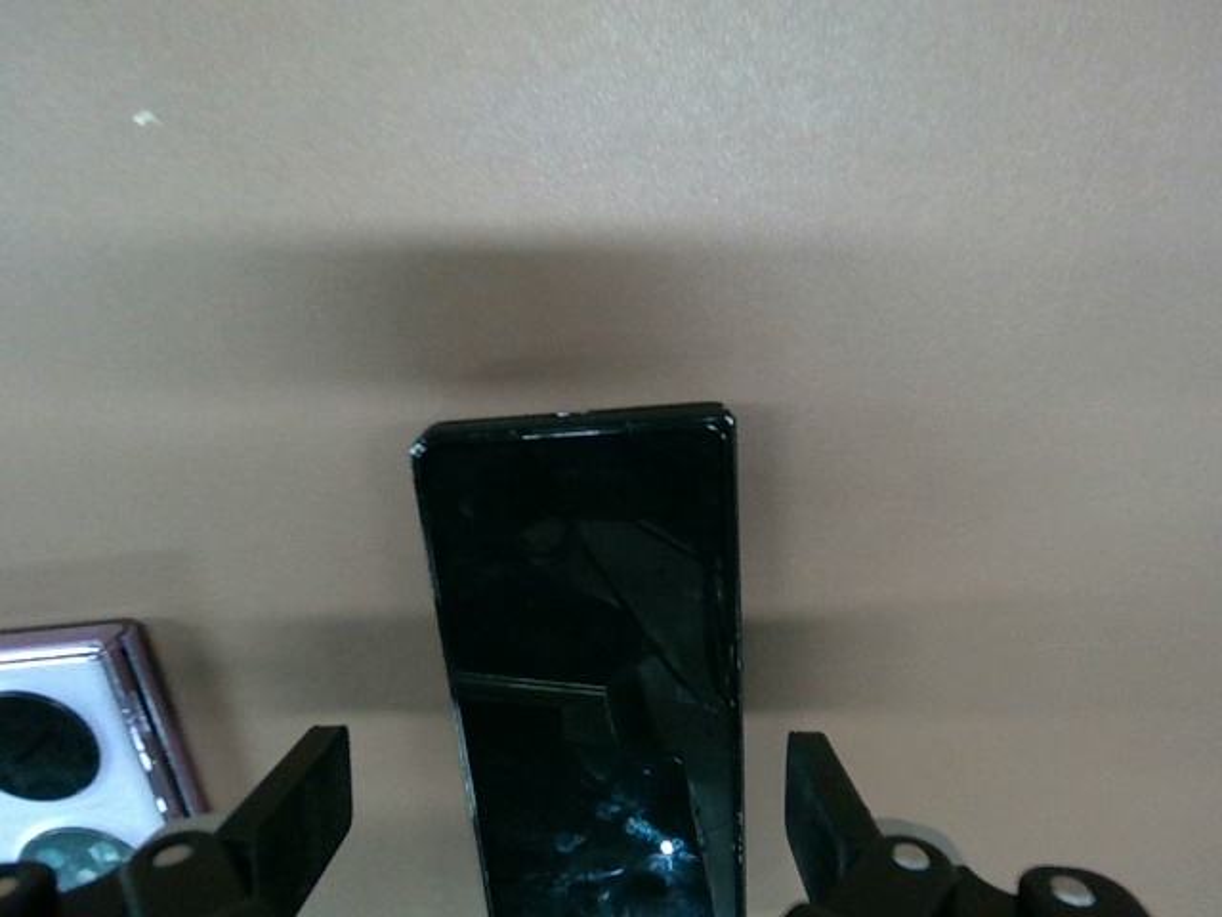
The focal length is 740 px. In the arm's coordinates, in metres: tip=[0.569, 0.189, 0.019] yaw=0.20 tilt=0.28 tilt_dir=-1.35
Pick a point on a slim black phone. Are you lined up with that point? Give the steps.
Slim black phone: at (583, 631)
Spot straight below the gripper: (572, 712)
Gap right in the picture ≈ 0.003 m
Gap up in the picture ≈ 0.022 m
Picture right, in the arm's axes = (cos(yaw), sin(yaw)) = (cos(0.20), sin(0.20)) = (0.980, 0.199)
Picture up, in the arm's axes = (-sin(yaw), cos(yaw)) = (-0.199, 0.980)
Move = gap right · picture right + gap up · picture up = 0.003 · (0.980, 0.199) + 0.022 · (-0.199, 0.980) = (-0.001, 0.022) m
Goal = tip + move = (0.569, 0.189) + (-0.001, 0.022) = (0.568, 0.211) m
Distance to move = √((-0.001)² + 0.022²) = 0.022 m
Lined up (within 0.02 m)? 0.022 ≥ 0.02, so no
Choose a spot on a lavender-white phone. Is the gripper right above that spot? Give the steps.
Lavender-white phone: at (77, 736)
Spot straight below the gripper: (572, 712)
Gap right in the picture ≈ -0.118 m
Gap up in the picture ≈ -0.004 m
Picture right, in the arm's axes = (cos(yaw), sin(yaw)) = (cos(0.20), sin(0.20)) = (0.980, 0.199)
Picture up, in the arm's axes = (-sin(yaw), cos(yaw)) = (-0.199, 0.980)
Move = gap right · picture right + gap up · picture up = -0.118 · (0.980, 0.199) + (-0.004) · (-0.199, 0.980) = (-0.115, -0.027) m
Goal = tip + move = (0.569, 0.189) + (-0.115, -0.027) = (0.454, 0.162) m
Distance to move = √((-0.115)² + (-0.027)²) = 0.118 m
Lined up (within 0.02 m)? 0.118 ≥ 0.02, so no
